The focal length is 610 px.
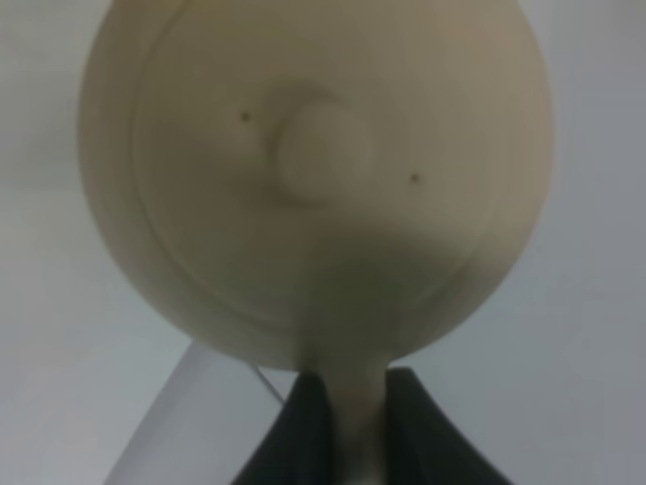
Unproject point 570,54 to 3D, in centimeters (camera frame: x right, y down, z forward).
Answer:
(9.9, -7.6, 24.3)

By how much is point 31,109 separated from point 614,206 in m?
0.234

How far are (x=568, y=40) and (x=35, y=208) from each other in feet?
0.720

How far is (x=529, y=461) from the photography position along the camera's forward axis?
311 mm

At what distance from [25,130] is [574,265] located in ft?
0.757

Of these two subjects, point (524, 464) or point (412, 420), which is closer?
point (412, 420)

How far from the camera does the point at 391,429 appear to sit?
0.103 m

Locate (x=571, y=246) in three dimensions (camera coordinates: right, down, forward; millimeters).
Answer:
(111, 0, 270)

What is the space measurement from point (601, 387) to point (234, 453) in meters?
0.229

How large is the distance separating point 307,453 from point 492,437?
0.827 feet

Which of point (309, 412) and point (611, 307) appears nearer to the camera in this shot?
point (309, 412)

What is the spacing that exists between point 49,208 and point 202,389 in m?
0.186

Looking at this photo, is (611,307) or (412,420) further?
(611,307)

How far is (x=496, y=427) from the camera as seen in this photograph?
311 mm

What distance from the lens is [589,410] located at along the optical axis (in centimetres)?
29.6

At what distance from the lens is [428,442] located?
89 mm

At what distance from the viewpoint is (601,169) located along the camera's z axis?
0.258m

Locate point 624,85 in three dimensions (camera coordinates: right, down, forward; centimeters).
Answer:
(12.2, -6.4, 24.6)

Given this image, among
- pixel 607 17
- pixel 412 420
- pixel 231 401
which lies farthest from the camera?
pixel 231 401

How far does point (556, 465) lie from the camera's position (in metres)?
0.308

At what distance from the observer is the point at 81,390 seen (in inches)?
13.00

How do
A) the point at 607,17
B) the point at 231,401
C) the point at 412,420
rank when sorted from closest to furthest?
1. the point at 412,420
2. the point at 607,17
3. the point at 231,401

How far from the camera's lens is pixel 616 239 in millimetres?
267
